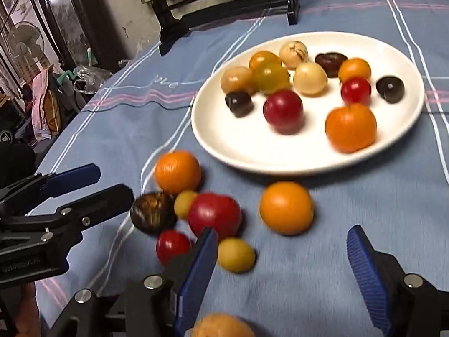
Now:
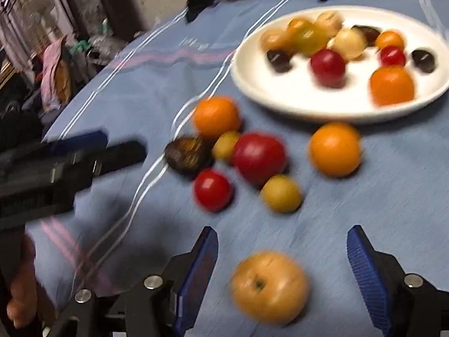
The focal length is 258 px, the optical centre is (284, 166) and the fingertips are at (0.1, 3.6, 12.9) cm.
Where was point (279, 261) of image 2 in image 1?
[227, 325]
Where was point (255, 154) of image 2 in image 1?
[207, 218]
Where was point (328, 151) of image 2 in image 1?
[278, 211]
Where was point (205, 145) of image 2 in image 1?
[167, 202]
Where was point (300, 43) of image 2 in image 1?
[261, 81]
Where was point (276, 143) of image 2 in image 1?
[230, 202]
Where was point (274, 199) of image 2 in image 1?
[227, 261]
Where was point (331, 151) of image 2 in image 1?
[280, 211]
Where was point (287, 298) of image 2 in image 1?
out of view
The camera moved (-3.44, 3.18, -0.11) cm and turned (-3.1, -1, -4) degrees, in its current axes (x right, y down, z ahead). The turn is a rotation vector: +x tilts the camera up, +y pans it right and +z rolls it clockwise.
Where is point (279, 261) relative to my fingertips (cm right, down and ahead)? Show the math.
Match in image 1: (227, 325)
Lens distortion: too large to triangulate
Estimated depth ≈ 13.5 cm
Right of the camera ≈ -0.3 cm
Down from the camera ≈ 5.2 cm
From the fingertips = (right, down, depth) - fingertips = (-0.3, 5.2, 13.5) - (0.1, 3.6, 12.9) = (-0.4, 1.6, 0.6) cm
Between the fingers? maybe
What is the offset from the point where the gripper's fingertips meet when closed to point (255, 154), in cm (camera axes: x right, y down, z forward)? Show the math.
Match in image 1: (207, 218)
Lens distortion: too large to triangulate
Estimated depth ≈ 18.2 cm
Right of the camera = (x - centre x) · depth / focal length = (255 - 284) · 18.2 / 258 = -2.0 cm
Down from the camera = (y - centre y) · depth / focal length = (154 - 166) · 18.2 / 258 = -0.8 cm
From the fingertips = (right, down, depth) - fingertips = (-2.0, -0.8, 18.2) - (0.1, 3.6, 12.9) = (-2.1, -4.4, 5.3) cm
Between the fingers? no
